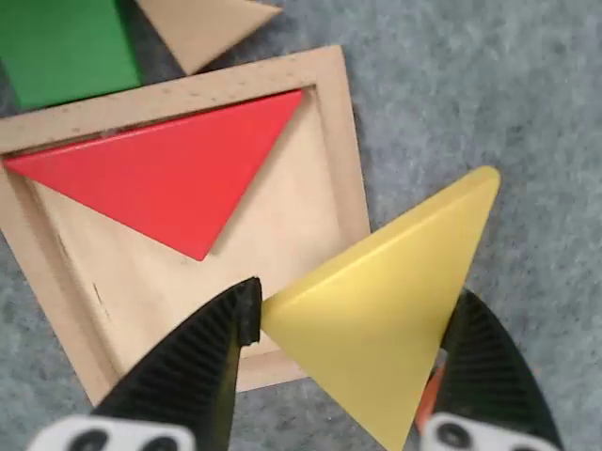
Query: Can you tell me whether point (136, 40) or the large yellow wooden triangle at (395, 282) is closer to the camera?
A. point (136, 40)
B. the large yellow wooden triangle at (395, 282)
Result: B
